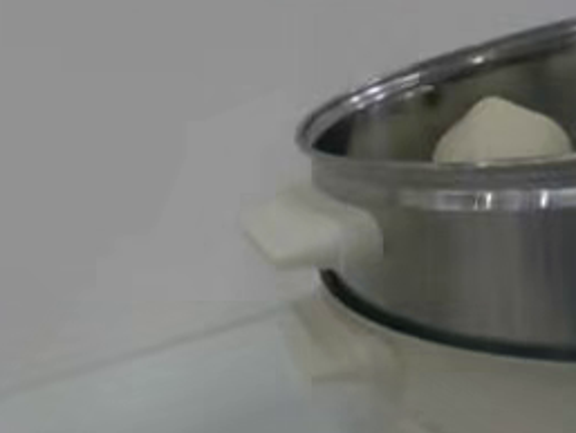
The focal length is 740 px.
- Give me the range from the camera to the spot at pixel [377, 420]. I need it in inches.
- 15.5 inches
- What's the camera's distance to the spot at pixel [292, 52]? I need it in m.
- 0.644 metres
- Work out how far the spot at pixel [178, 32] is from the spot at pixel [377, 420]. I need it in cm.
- 36.7 centimetres
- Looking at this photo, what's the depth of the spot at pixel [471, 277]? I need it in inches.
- 11.3 inches
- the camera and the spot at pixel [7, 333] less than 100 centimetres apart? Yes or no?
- yes
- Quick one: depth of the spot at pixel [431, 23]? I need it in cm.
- 66.2 centimetres
